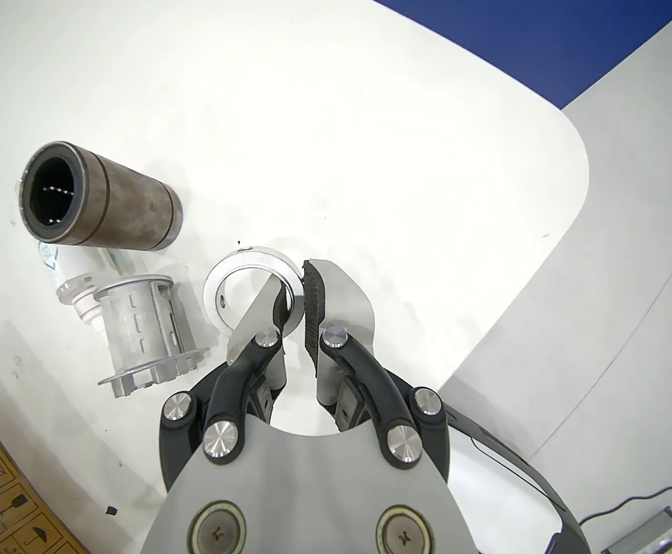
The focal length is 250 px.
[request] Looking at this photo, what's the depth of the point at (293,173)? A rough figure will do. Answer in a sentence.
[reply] The camera sees the point at (293,173) at a depth of 17 centimetres.
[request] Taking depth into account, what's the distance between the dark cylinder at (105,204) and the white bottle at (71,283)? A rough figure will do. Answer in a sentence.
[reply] Taking depth into account, the dark cylinder at (105,204) and the white bottle at (71,283) are 7 centimetres apart.
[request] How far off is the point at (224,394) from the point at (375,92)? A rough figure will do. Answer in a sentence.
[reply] The actual distance between the point at (375,92) and the point at (224,394) is close to 18 centimetres.
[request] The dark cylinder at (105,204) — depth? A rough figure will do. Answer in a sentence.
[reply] The dark cylinder at (105,204) lies at roughly 12 centimetres from the camera.
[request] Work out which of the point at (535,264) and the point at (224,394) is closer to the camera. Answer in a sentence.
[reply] Checking the point at (535,264) against the point at (224,394), the one with less depth is the point at (224,394).
